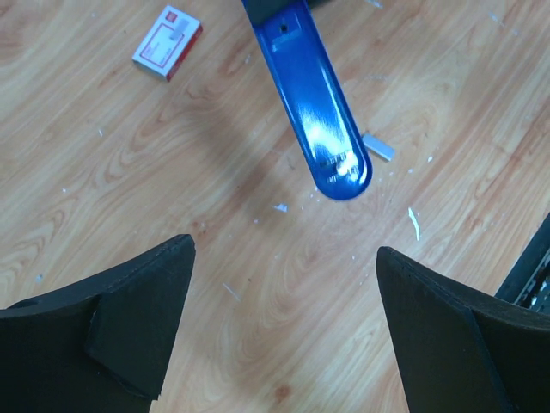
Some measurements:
The spot at pixel (472, 183) lies at roughly 13.9 in from the camera.
Out of the spot at pixel (3, 120) and the spot at pixel (520, 83), closest to the camera is the spot at pixel (3, 120).
From the viewpoint of this photo, the spot at pixel (419, 127) is 14.1 in away.
The camera is separated from the spot at pixel (390, 109) by 14.0 in.
The camera sees the spot at pixel (229, 105) at a depth of 13.5 in.
In this image, the depth of the spot at pixel (290, 176) is roughly 13.3 in.
